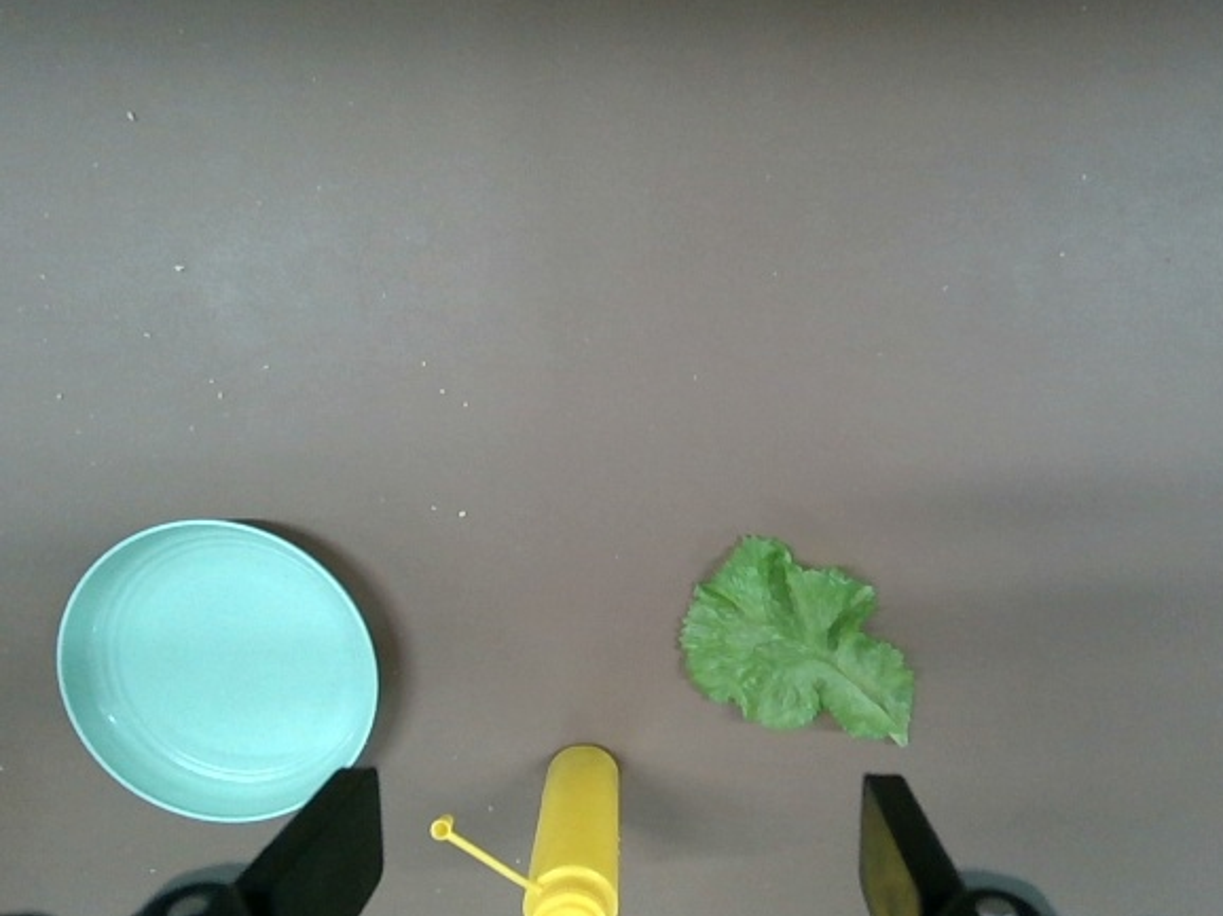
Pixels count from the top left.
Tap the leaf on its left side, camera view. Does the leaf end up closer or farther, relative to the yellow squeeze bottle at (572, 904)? Farther
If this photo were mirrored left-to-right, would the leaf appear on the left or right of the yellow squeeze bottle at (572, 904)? Left
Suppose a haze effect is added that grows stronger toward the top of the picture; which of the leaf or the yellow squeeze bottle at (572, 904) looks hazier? The leaf
